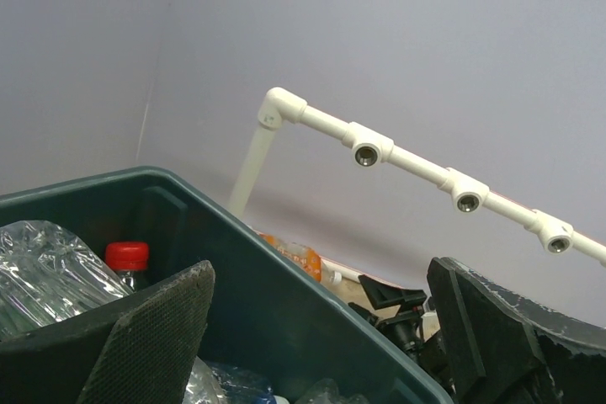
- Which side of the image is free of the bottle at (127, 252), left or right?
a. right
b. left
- a.
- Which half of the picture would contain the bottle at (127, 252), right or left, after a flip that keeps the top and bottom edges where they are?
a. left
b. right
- b.
